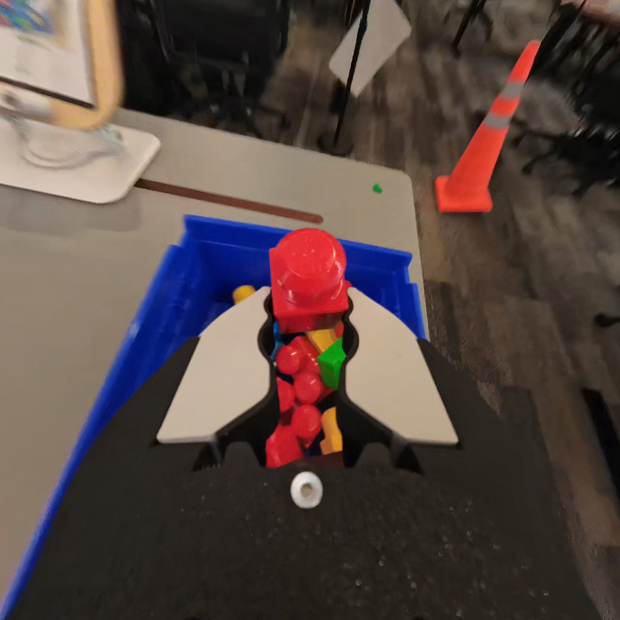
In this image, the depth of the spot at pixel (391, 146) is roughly 1.9 m.
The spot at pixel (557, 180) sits 2.0 m from the camera.
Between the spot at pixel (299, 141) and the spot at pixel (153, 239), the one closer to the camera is the spot at pixel (153, 239).
